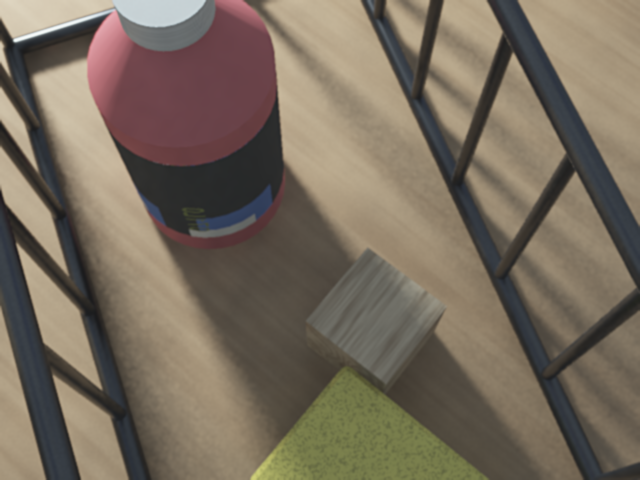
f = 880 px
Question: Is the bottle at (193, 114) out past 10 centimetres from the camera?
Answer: Yes.

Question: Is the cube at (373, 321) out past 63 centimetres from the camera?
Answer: No.

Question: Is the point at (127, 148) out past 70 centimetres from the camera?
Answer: No.

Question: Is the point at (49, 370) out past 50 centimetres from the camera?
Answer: No.

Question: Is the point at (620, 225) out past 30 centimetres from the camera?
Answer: No.

